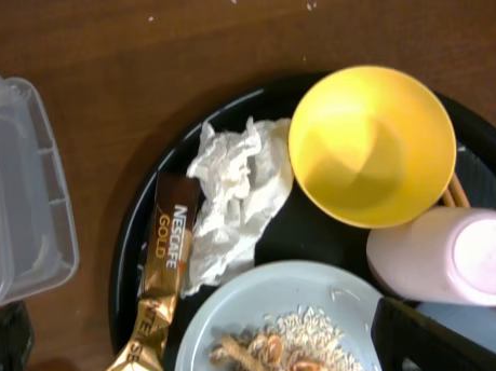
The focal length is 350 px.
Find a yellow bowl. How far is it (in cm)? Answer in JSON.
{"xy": [373, 141], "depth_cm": 29.4}
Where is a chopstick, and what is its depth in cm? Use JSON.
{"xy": [455, 198], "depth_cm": 28.6}
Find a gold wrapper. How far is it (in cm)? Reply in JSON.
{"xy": [135, 368], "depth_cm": 25.3}
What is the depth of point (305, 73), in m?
0.30
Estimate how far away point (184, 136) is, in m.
0.29
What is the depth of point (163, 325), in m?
0.26
